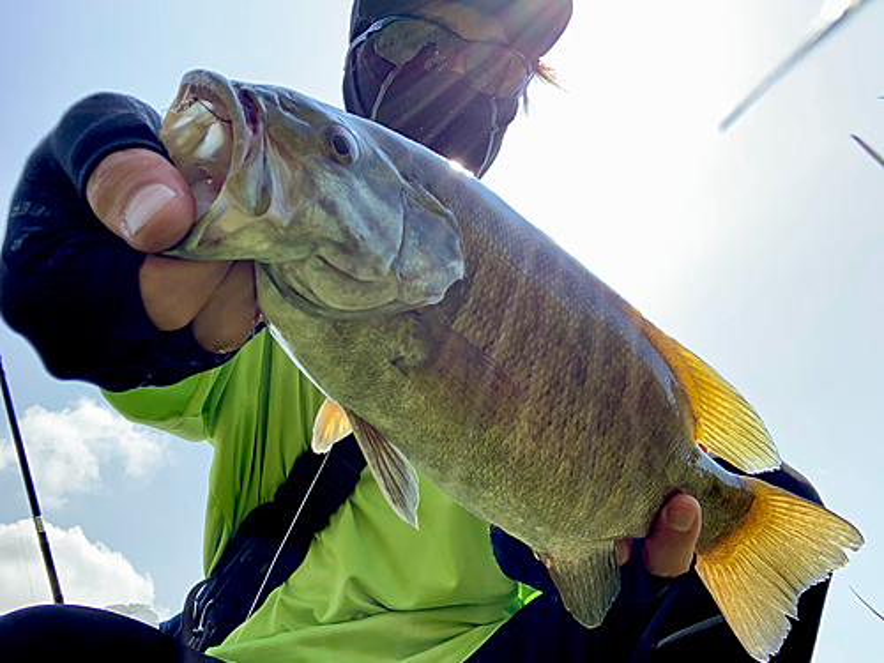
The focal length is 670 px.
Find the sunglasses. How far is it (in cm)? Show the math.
Position in the image: (449, 53)
Edge pixels: (363, 32), (531, 78)
Size in the image = sqrt((531 - 363)^2 + (78 - 32)^2) = 174 px
Physical size: about 13.5 cm
Distance from the camera = focal length * physical size / size in the image = 670 * 13.5 / 174 = 52.0 cm
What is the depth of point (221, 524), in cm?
47.8
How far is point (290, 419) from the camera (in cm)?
49.0
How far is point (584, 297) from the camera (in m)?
0.316
